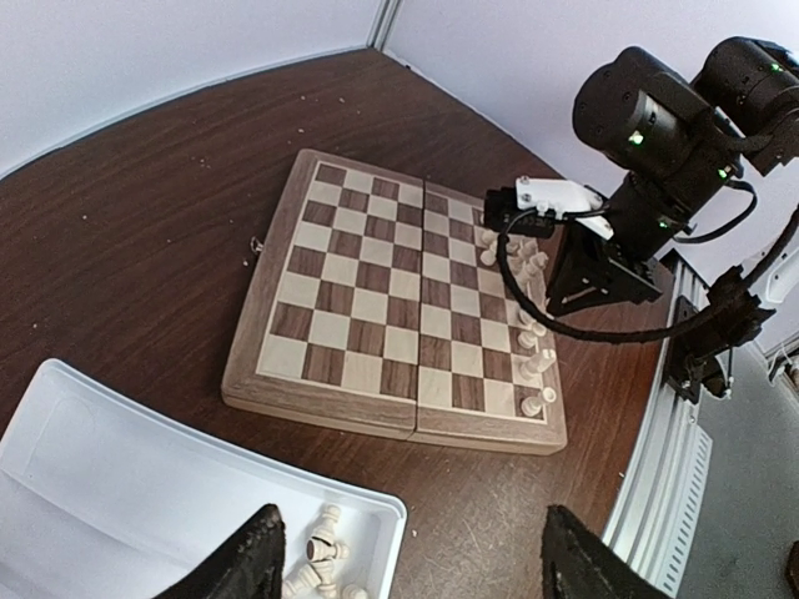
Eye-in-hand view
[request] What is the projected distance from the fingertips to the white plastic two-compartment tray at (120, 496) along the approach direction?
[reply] 8.3 cm
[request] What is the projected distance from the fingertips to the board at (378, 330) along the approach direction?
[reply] 23.9 cm
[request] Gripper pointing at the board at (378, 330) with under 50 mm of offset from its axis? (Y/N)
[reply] N
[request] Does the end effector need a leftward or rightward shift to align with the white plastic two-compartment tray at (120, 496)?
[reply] left
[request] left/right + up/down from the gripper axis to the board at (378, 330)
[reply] left: 3.0 cm, down: 6.6 cm
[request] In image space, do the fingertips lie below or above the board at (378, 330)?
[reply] below
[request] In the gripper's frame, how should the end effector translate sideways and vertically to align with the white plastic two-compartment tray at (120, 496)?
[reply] left: 19.8 cm, down: 11.6 cm
